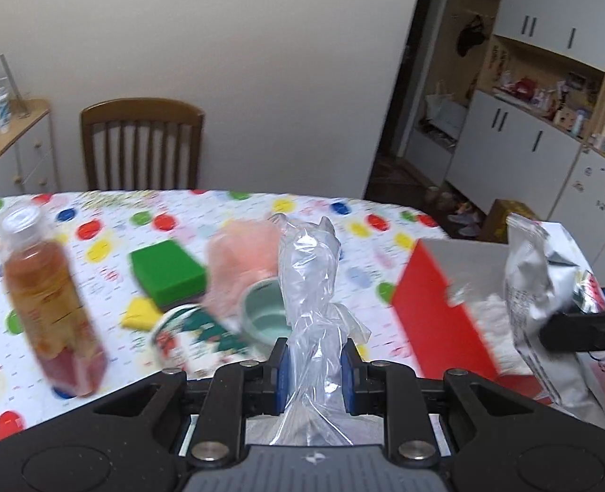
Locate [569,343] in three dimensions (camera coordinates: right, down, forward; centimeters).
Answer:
(11.9, 4.2, 12.0)

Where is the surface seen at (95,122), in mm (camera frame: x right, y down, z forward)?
(-701, -424, 993)

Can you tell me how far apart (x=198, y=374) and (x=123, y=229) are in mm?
319

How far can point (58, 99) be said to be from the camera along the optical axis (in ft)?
3.042

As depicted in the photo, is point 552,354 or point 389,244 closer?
point 552,354

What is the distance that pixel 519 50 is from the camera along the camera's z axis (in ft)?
6.425

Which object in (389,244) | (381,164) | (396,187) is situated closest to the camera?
(389,244)

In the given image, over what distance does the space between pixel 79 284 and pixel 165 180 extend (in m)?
0.873

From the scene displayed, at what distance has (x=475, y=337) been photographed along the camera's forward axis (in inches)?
11.57

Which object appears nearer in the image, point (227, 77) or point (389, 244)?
point (389, 244)

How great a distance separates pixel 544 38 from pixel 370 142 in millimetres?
1525

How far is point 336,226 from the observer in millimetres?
607

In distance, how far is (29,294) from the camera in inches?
7.88

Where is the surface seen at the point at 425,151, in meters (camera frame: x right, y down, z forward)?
(1.065, -0.830, 2.882)

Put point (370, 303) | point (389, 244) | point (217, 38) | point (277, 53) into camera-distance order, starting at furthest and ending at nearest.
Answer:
point (277, 53), point (217, 38), point (389, 244), point (370, 303)

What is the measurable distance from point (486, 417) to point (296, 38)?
1.271 m

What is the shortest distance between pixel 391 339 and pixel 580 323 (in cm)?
31.1

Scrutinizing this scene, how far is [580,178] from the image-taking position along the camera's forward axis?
151.0cm

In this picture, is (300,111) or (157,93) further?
(300,111)

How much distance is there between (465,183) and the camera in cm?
243.2

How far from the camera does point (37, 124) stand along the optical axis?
32.90 inches

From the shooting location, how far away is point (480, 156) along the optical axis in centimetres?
225.4

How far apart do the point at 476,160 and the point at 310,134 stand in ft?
5.216
